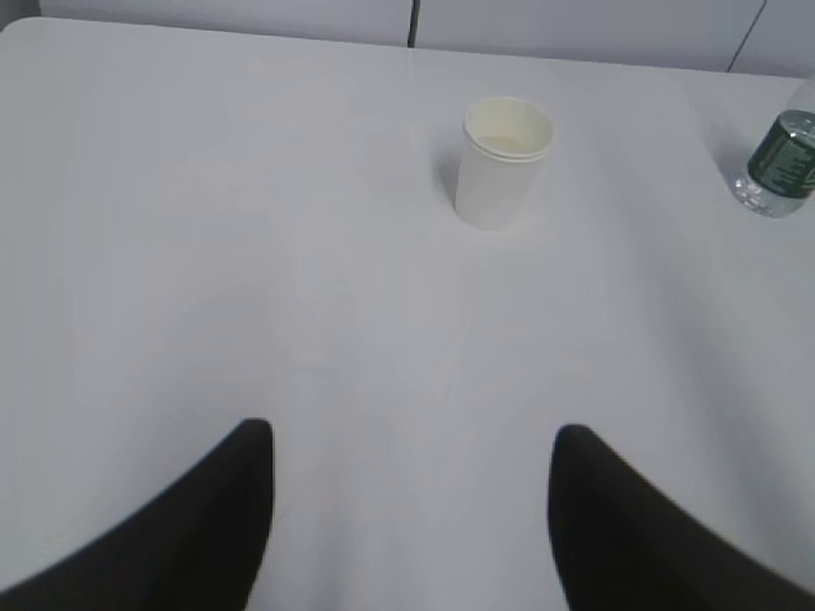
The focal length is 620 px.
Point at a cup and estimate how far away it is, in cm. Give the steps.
Position in the image: (507, 134)
Opposite edges: (467, 222), (521, 99)
Apparent size = √((521 - 467)² + (222 - 99)²) = 134 px
Actual size ≈ 10.6 cm
Depth = focal length × actual size / apparent size = 620 × 10.6 / 134 = 49.0 cm
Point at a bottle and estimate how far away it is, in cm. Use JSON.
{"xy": [777, 181], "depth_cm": 52.5}
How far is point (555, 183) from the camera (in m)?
0.547
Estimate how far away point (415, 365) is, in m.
0.409
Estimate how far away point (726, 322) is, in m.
0.464
